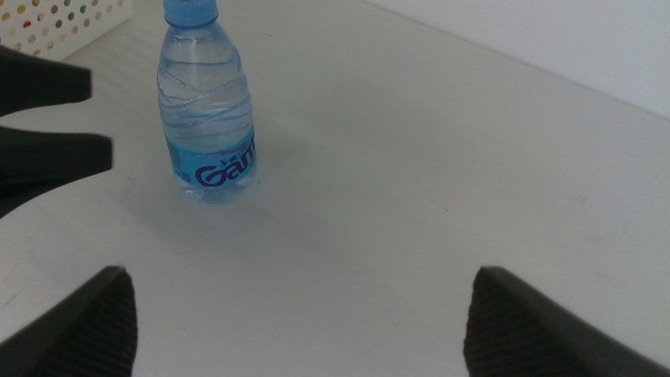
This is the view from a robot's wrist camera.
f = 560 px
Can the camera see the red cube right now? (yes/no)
no

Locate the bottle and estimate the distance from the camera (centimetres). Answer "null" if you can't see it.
207,106, 35.8 cm

